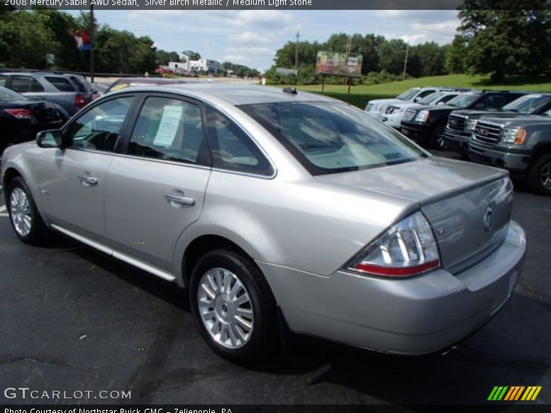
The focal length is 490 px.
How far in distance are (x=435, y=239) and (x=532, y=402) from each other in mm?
1158

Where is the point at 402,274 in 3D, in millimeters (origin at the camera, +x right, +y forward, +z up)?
(577, 2207, -309)

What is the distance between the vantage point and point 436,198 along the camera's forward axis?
94.6 inches

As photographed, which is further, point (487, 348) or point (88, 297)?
point (88, 297)

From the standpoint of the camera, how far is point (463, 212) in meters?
2.52

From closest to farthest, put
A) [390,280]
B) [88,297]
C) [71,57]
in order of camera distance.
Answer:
[390,280], [88,297], [71,57]

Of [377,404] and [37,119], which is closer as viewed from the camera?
[377,404]

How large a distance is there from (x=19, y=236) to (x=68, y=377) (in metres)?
2.72

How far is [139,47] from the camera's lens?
68648mm

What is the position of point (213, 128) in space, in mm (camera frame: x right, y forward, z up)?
(-397, 3094, 497)

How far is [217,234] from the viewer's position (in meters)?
2.77

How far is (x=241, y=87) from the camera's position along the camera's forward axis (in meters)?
3.70

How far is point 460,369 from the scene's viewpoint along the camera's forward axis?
2.93 metres

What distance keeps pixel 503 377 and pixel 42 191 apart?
3929 mm

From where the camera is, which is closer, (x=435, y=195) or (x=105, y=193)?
(x=435, y=195)

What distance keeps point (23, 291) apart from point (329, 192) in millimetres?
2808

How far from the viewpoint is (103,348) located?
10.1 ft

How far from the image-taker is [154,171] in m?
3.26

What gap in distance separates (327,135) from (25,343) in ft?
7.70

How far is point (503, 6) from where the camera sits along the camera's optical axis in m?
60.6

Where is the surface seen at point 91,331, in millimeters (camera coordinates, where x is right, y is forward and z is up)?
(-1245, 3283, -842)

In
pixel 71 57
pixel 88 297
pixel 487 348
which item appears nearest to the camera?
pixel 487 348

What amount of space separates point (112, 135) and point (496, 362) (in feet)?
10.3
